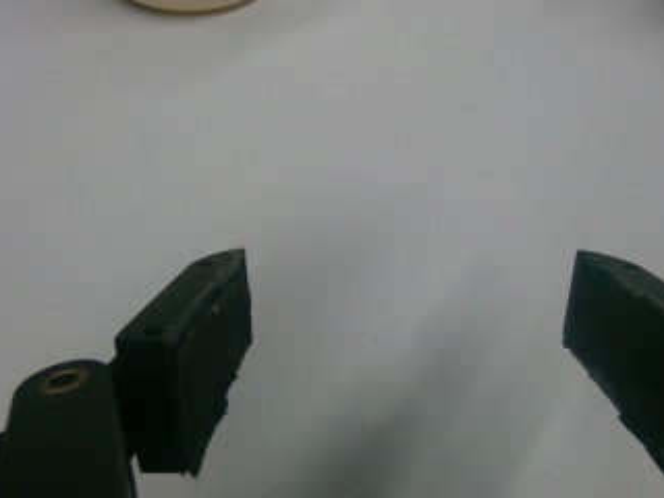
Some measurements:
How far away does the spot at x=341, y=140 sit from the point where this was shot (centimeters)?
21 centimeters.

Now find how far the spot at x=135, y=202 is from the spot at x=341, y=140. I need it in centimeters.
9 centimeters.

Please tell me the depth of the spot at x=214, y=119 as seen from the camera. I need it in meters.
0.21 meters.

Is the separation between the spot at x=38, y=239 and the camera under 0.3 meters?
Yes.

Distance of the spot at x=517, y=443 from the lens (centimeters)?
14 centimeters.

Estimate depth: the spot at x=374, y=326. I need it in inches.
6 inches.

